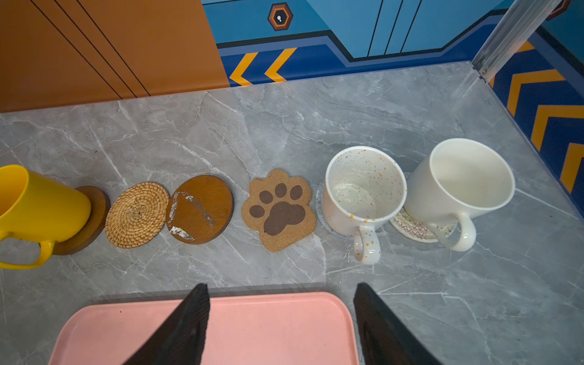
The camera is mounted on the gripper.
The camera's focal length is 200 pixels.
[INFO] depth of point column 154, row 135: 42.4 cm.
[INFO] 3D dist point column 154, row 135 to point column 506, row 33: 73.9 cm.
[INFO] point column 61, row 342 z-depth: 26.7 cm.
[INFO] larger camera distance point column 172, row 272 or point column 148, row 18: Point column 148, row 18.
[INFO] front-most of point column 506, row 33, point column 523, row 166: Point column 523, row 166.
